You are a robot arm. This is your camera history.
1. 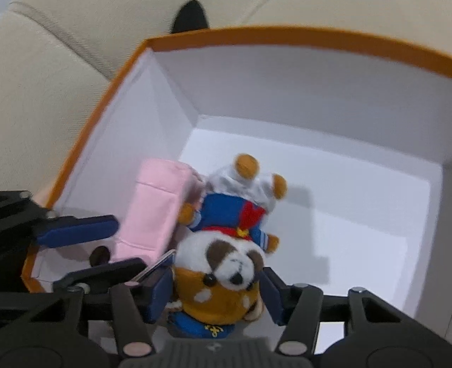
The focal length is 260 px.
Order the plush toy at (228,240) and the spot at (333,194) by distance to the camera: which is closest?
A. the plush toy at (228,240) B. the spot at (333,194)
A. the plush toy at (228,240)
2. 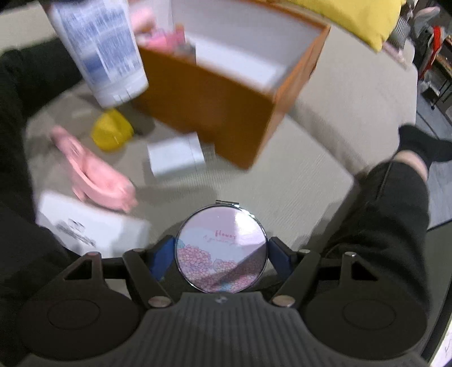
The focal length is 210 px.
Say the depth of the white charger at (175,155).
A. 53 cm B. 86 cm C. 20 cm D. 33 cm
C. 20 cm
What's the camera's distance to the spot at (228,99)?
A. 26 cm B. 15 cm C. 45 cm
B. 15 cm
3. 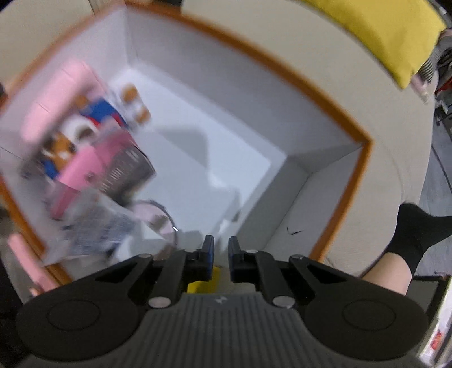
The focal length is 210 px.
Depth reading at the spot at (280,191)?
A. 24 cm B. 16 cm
A. 24 cm
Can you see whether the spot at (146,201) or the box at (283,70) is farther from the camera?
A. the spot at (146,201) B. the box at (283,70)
A. the spot at (146,201)
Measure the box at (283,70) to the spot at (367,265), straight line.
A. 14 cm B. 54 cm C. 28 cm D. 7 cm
C. 28 cm
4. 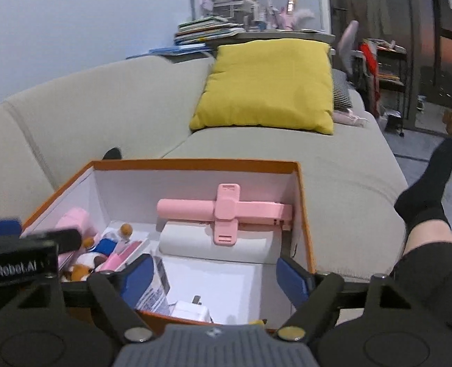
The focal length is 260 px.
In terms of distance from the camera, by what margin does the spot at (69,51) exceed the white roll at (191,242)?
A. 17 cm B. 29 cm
B. 29 cm
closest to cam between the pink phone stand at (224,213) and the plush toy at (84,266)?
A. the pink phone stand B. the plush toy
B. the plush toy
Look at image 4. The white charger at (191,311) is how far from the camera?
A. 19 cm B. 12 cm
A. 19 cm
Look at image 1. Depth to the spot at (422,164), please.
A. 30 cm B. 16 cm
B. 16 cm
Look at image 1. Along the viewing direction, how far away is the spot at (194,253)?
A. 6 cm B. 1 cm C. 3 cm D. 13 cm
D. 13 cm
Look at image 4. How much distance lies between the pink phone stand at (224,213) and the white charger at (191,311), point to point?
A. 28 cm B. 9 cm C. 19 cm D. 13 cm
D. 13 cm
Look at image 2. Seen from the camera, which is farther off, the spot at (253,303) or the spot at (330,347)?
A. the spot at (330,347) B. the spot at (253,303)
B. the spot at (253,303)
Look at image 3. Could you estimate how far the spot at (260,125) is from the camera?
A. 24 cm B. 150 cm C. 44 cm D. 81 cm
A. 24 cm
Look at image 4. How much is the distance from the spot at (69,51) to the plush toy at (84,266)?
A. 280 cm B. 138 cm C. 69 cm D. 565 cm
C. 69 cm
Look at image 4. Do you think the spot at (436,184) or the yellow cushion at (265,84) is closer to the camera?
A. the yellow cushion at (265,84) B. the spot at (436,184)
B. the spot at (436,184)
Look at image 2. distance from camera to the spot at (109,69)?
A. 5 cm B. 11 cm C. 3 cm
B. 11 cm
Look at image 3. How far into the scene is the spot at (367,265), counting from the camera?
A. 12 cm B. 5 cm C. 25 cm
C. 25 cm
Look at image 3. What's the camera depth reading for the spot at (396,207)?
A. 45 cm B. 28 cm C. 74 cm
B. 28 cm
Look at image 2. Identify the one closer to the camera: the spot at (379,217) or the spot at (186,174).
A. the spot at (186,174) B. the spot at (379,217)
B. the spot at (379,217)
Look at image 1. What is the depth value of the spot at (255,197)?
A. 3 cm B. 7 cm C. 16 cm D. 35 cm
C. 16 cm
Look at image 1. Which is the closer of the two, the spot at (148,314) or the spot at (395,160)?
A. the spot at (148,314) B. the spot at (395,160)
A. the spot at (148,314)
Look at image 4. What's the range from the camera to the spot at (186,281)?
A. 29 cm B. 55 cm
A. 29 cm
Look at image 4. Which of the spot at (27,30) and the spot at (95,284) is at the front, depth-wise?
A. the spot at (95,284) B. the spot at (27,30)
A. the spot at (95,284)
